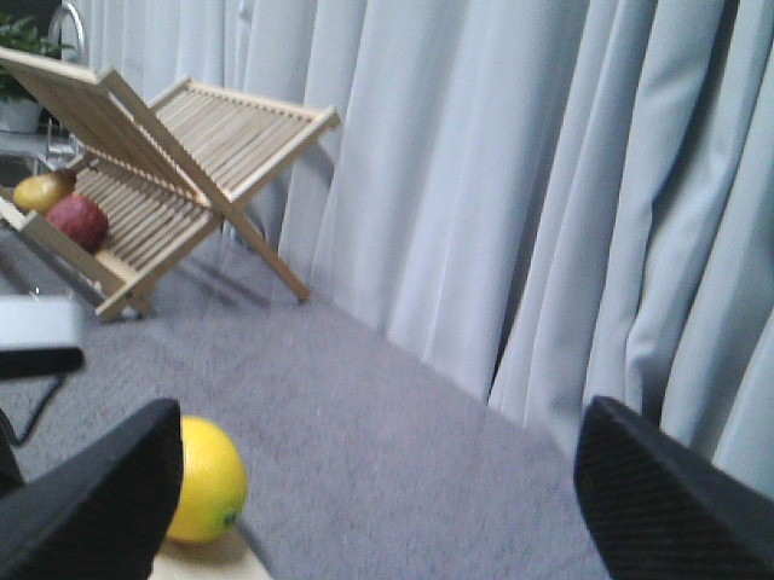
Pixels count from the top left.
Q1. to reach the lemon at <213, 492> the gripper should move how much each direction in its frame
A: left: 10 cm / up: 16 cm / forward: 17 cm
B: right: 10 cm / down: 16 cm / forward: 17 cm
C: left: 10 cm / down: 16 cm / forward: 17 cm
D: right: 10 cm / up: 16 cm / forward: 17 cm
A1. C: left: 10 cm / down: 16 cm / forward: 17 cm

